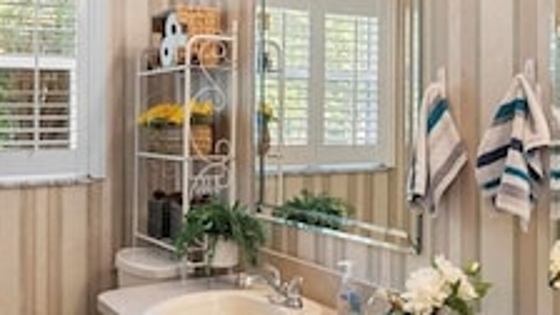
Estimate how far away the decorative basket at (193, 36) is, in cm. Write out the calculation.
Edge pixels: (152, 31), (224, 31)
Physical size ≈ 27.8 cm
Size in the image = 224 - 152 = 72 px
Focal length ≈ 720 px
Depth = focal length · physical size / size in the image = 720 · 27.8 / 72 = 278.0 cm
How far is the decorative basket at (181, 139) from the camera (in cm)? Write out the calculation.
Edge pixels: (139, 140), (214, 140)
Physical size ≈ 29.7 cm
Size in the image = 214 - 139 = 75 px
Depth = focal length · physical size / size in the image = 720 · 29.7 / 75 = 285.1 cm
